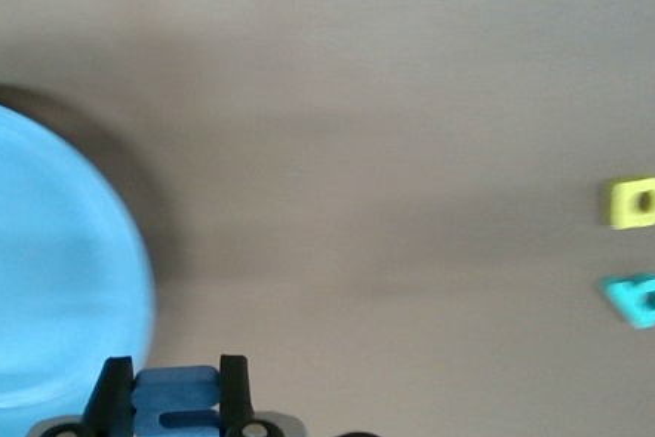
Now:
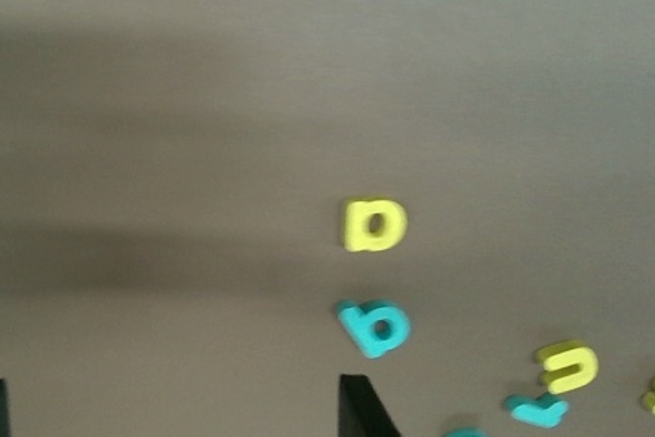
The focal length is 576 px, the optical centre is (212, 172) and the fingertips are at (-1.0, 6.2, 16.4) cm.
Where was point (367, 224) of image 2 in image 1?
[634, 202]
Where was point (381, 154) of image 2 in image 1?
[643, 135]
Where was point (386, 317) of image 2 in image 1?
out of view
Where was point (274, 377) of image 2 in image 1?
[542, 354]
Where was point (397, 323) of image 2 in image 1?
out of view
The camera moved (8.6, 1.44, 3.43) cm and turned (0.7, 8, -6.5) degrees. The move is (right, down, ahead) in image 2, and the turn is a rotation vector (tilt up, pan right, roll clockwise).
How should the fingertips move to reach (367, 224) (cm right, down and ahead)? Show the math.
In image 1: (634, 202)
Lens distortion: small
With the camera's turn undone = (634, 202) rotated by (-0.7, -8, 6.5) degrees = (516, 246)
Parallax in x = 516 − 367 = 149 px
Pixels from centre = 516 − 212 = 304 px
Depth = (focal length × move right − pixels from centre × move ahead) ÷ parallax = (576 × 8.6 − 304 × 3.43) ÷ 149 = (4953.6 − 1042.72) ÷ 149 = 3910.88 ÷ 149 = 26.2 cm
Right of the camera = (x − centre x) × depth ÷ focal length = (367 − 212) × 26.2 ÷ 576 = 7.1 cm
Down from the camera = (y − centre y) × depth ÷ focal length = (224 − 172) × 26.2 ÷ 576 = 2.4 cm
Offset = (right, down, depth) − fingertips = (7.1, 2.4, 26.2) − (-1.0, 6.2, 16.4) = (8.1, -3.8, 9.8) cm
Is that point where the fingertips would close? no
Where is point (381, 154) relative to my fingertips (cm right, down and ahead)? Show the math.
In image 1: (643, 135)
Lens distortion: small
With the camera's turn undone = (643, 135) rotated by (-0.7, -8, 6.5) degrees = (530, 185)
Parallax in x = 530 − 381 = 149 px
Pixels from centre = 530 − 212 = 318 px
Depth = (focal length × move right − pixels from centre × move ahead) ÷ parallax = (576 × 8.6 − 318 × 3.43) ÷ 149 = (4953.6 − 1090.74) ÷ 149 = 3862.86 ÷ 149 = 25.9 cm
Right of the camera = (x − centre x) × depth ÷ focal length = (381 − 212) × 25.9 ÷ 576 = 7.6 cm
Down from the camera = (y − centre y) × depth ÷ focal length = (154 − 172) × 25.9 ÷ 576 = -0.8 cm
Offset = (right, down, depth) − fingertips = (7.6, -0.8, 25.9) − (-1.0, 6.2, 16.4) = (8.6, -7.0, 9.5) cm
Is that point where the fingertips would close? no
